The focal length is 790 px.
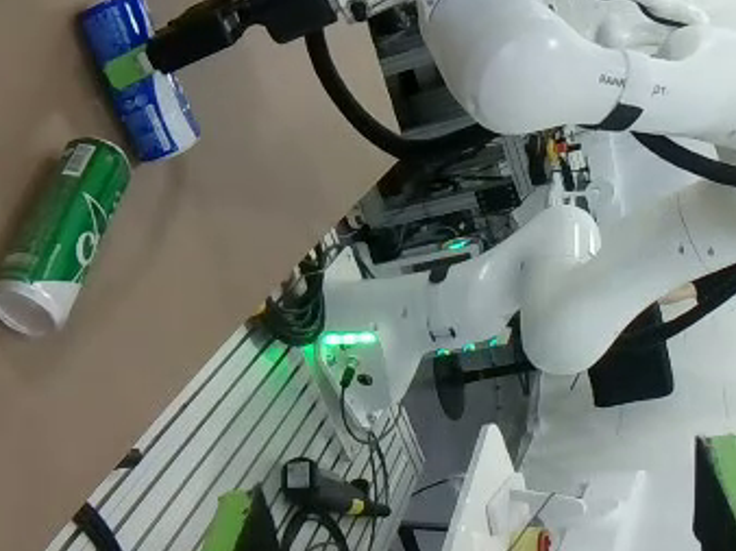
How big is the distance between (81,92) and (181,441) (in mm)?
370

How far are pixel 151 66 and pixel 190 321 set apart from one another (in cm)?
23.3

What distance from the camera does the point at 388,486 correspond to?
120.2 centimetres

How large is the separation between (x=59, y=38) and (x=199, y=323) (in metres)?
0.28

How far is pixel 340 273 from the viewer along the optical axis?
3.720ft

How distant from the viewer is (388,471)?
1.23 meters

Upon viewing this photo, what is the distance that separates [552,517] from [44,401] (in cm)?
107.3

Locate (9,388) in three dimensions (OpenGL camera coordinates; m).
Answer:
(-0.243, -0.077, -0.495)

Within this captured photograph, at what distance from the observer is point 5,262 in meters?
0.47

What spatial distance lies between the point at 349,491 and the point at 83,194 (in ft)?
2.06

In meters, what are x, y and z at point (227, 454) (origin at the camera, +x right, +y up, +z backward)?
(-0.159, -0.199, -0.860)

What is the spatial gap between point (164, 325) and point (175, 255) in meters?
0.08

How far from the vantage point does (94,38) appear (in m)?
0.59

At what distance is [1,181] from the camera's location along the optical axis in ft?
1.70

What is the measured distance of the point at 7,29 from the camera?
0.54m

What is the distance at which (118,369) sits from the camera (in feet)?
1.98

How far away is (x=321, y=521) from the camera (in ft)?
3.21

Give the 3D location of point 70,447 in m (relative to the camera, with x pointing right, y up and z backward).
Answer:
(-0.213, -0.123, -0.529)
